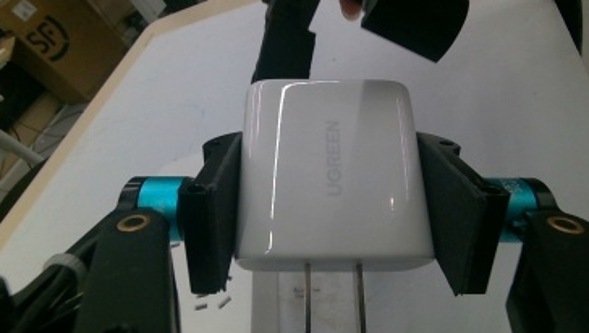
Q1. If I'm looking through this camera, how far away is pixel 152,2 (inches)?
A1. about 91 inches

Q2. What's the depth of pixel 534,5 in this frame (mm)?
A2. about 258 millimeters

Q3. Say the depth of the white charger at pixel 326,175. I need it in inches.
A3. about 3 inches

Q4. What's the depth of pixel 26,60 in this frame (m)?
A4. about 2.14 meters

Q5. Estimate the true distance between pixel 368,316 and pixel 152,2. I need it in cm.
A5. about 262 centimeters

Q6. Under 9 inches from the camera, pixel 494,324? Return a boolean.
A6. true

